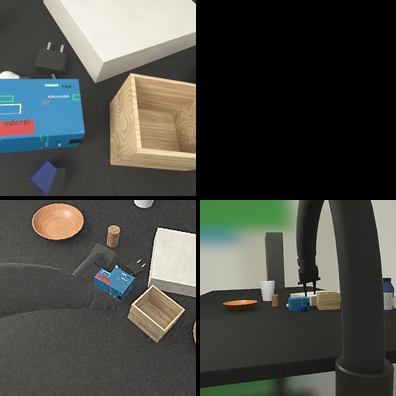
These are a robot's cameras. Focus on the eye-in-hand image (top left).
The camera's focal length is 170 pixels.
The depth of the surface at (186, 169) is 8.0 inches.
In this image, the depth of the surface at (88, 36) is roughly 8.4 inches.
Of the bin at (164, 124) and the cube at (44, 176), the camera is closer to the cube.
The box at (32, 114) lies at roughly 5.7 inches from the camera.
